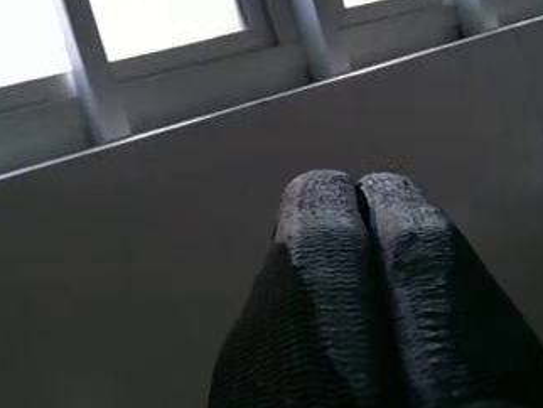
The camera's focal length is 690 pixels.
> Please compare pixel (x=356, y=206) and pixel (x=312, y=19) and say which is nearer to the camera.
Pixel (x=356, y=206)
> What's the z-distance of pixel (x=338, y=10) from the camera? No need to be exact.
0.57 m
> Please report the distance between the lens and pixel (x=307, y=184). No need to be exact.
0.09 m
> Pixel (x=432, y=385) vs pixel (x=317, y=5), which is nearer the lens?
Pixel (x=432, y=385)
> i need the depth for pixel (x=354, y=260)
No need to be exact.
0.07 m
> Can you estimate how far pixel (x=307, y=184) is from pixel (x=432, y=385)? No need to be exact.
0.03 m
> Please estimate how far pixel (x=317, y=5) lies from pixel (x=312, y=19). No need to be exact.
0.01 m
